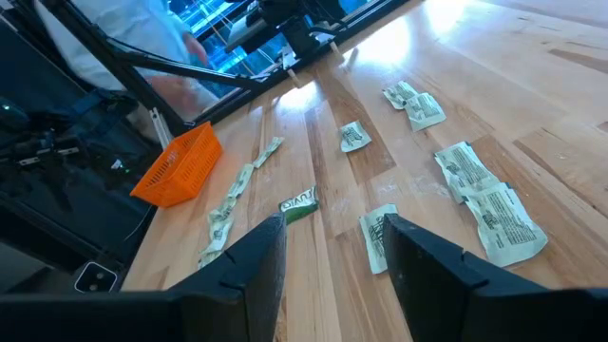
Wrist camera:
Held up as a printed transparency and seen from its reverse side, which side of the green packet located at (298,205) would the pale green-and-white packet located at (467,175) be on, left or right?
left

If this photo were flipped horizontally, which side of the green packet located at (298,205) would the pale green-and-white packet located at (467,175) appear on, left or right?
left

